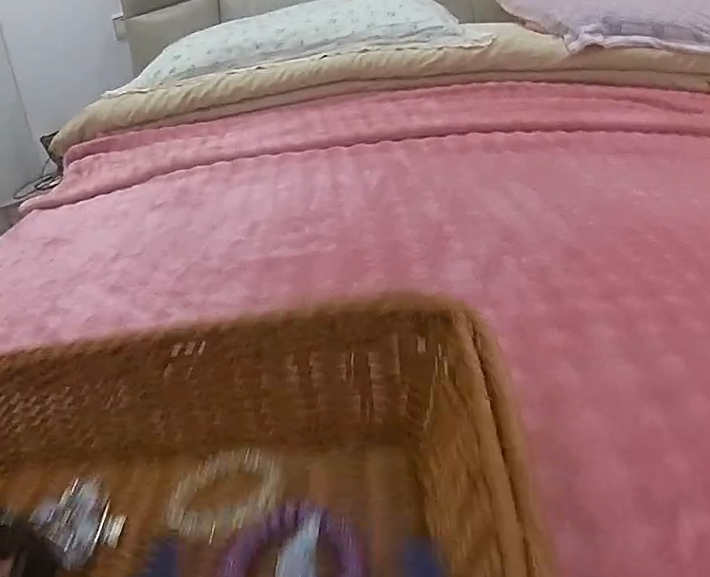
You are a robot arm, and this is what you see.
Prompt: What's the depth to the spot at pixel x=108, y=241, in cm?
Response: approx. 61.7 cm

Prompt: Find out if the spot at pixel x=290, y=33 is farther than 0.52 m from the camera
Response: yes

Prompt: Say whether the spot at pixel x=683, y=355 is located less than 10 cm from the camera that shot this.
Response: no

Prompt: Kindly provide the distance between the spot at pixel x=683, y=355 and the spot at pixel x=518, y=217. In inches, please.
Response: approx. 9.1 in

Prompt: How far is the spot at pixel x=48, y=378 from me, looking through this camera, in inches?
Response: approx. 10.1 in

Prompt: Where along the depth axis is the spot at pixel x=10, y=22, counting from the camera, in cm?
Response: approx. 161.9 cm

